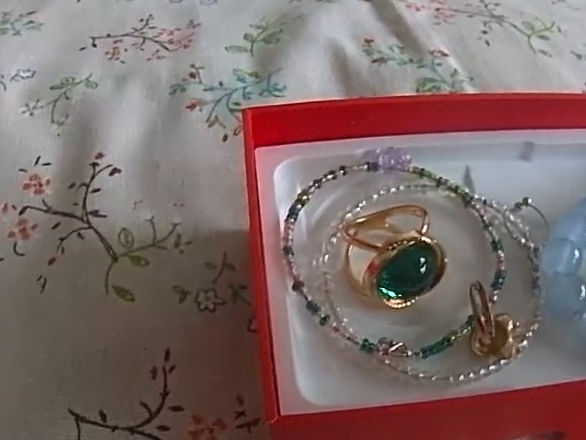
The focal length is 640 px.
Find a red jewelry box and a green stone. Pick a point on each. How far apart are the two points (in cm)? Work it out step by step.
Red jewelry box: at (452, 427), depth ≈ 14.0 cm
Green stone: at (412, 269), depth ≈ 15.9 cm
Gap across the image ≈ 3.7 cm
Depth gap = 15.9 − 14.0 = 1.9 cm
Distance = √(gap across the image² + depth gap²) = √(3.7² + 1.9²) = 4.2 cm
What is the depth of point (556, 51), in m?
0.268
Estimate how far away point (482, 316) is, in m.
0.160
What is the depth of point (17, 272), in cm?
20.4
